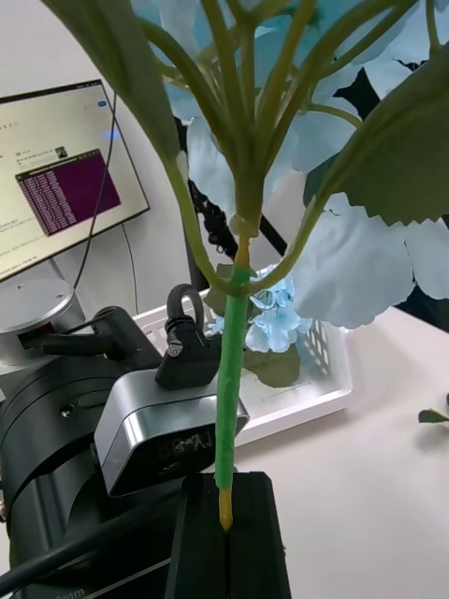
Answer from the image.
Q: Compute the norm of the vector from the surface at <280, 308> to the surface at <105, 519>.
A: 15.3 in
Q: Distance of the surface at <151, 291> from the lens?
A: 83.5 in
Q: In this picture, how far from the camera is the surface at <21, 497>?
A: 6.3 in
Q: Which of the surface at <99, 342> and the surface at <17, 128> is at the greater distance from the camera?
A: The surface at <17, 128>
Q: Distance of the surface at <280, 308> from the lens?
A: 19.7 in
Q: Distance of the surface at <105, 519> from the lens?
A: 5.6 in
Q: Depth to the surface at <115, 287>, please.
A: 79.4 in
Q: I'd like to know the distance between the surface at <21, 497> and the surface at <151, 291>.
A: 78.4 in
